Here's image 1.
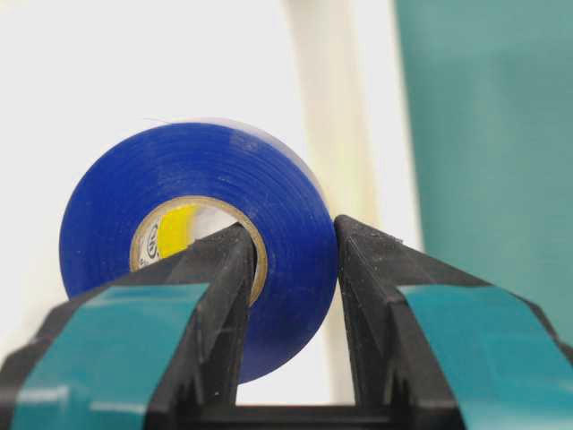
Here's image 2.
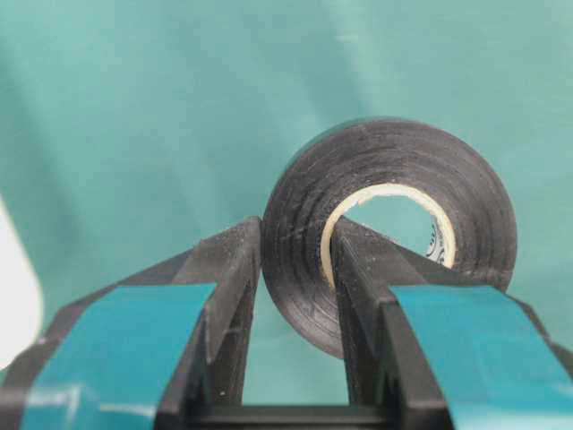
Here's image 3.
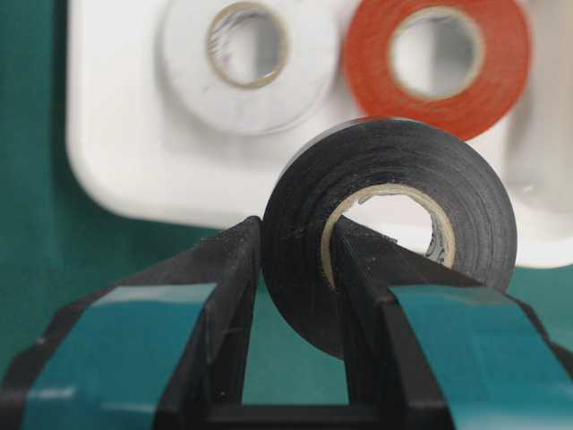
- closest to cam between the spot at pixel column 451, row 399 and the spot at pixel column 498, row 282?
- The spot at pixel column 451, row 399
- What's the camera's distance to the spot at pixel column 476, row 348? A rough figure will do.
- 7 cm
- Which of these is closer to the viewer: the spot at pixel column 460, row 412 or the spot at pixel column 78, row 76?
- The spot at pixel column 460, row 412
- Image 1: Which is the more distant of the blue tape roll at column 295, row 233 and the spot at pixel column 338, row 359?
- The spot at pixel column 338, row 359
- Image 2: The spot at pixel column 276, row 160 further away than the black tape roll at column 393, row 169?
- Yes
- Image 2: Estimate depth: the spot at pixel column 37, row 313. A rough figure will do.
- 23 cm
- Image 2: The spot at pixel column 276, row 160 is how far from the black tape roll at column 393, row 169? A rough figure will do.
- 11 cm
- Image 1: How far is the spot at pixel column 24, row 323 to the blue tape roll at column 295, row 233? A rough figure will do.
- 18 cm
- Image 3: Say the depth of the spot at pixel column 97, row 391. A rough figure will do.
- 7 cm
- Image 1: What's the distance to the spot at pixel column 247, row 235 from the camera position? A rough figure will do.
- 14 cm
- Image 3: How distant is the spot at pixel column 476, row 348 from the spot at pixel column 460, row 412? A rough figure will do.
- 1 cm
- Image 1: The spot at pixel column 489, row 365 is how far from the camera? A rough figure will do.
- 7 cm
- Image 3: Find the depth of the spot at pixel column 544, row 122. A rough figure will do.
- 23 cm
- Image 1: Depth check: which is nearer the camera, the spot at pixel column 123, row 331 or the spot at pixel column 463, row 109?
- The spot at pixel column 123, row 331
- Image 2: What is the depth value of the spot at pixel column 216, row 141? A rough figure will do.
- 25 cm
